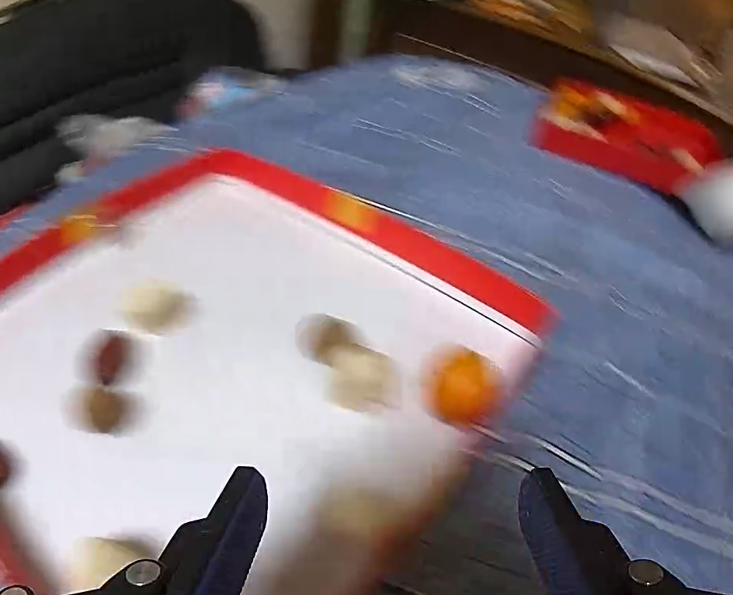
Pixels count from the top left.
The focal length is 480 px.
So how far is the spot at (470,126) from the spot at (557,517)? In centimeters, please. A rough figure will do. 48
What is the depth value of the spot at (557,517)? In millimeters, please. 85
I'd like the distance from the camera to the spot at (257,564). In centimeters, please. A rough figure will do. 15
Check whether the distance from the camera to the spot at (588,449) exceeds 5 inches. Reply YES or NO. YES.
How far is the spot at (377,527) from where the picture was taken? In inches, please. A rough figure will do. 7
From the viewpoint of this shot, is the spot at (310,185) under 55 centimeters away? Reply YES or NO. YES.
